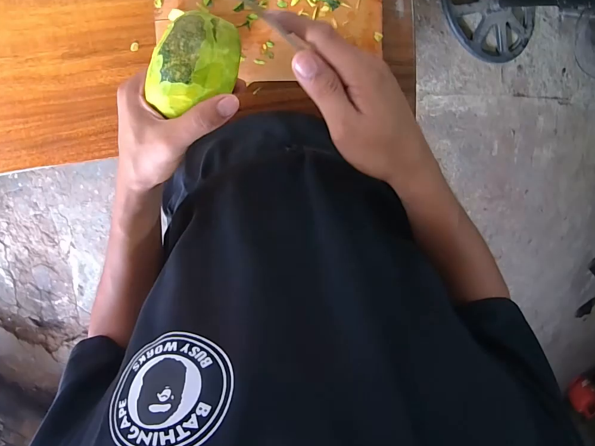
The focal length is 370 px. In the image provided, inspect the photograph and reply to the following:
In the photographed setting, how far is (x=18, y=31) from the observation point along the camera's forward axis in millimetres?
433

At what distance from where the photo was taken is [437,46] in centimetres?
129.6

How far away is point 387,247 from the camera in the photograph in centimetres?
29.1

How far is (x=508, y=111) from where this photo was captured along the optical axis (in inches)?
58.17

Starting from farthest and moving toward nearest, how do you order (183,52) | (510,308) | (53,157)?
(53,157) > (510,308) > (183,52)

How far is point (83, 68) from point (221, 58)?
0.415 meters

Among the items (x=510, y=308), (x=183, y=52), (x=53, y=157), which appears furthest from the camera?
(x=53, y=157)

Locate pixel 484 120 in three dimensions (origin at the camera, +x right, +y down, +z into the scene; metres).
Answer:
(0.866, -0.443, 1.469)

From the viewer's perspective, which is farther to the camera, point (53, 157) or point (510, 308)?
point (53, 157)

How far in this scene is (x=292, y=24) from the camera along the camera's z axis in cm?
22.3

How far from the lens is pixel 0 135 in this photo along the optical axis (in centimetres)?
51.4

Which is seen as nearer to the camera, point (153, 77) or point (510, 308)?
point (153, 77)

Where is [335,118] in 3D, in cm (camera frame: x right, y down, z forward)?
(2.7, -7.0, 24.1)

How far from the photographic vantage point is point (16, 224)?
56.81 inches

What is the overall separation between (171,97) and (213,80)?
0.034 metres

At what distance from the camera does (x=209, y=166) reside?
0.416 m

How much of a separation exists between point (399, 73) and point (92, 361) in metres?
0.606

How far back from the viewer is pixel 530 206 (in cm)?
174.3

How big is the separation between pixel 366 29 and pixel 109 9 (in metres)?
0.418

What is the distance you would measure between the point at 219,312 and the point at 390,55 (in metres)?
0.512

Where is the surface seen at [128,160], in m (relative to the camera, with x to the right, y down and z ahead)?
(-0.134, -0.050, 0.269)

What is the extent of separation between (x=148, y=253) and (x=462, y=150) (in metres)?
1.567
